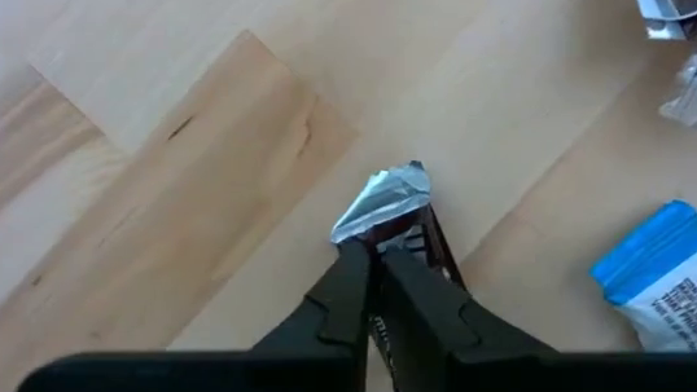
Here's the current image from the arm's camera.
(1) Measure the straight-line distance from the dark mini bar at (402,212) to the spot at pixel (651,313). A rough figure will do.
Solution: About 0.07 m, straight-line.
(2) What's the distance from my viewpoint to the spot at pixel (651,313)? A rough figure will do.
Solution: Its depth is about 0.10 m.
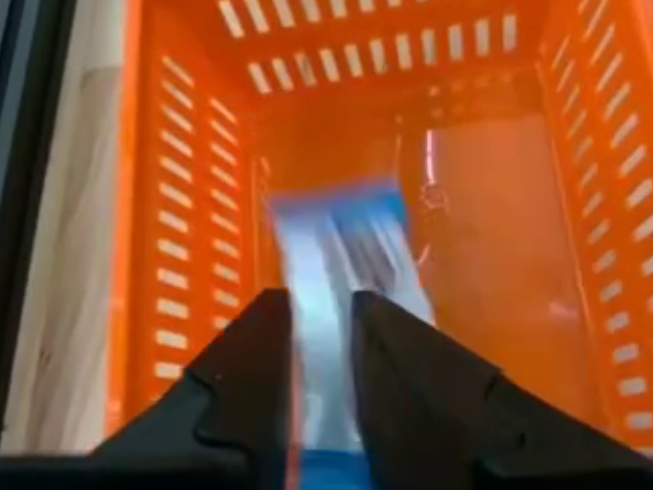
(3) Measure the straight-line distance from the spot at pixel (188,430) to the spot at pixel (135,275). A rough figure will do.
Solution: About 0.08 m, straight-line.
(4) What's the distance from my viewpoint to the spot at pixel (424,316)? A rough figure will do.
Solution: Its depth is about 0.17 m.
